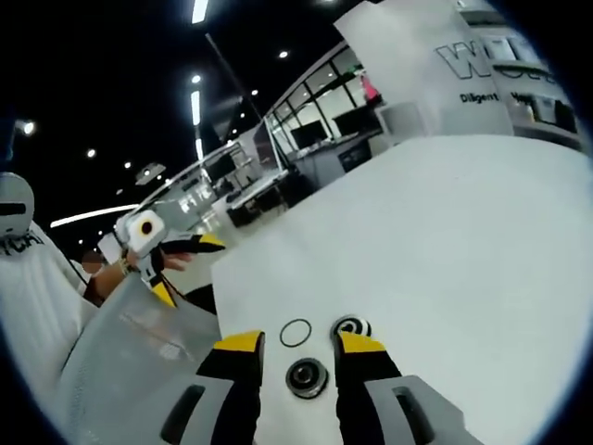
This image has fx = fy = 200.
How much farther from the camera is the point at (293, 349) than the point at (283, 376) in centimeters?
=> 3.0 cm
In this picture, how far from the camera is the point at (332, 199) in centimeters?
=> 58.7 cm
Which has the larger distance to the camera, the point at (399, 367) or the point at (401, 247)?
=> the point at (401, 247)
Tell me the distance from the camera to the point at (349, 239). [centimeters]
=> 35.9 cm
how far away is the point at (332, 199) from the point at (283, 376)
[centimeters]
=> 50.3 cm
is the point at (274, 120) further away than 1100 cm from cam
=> no
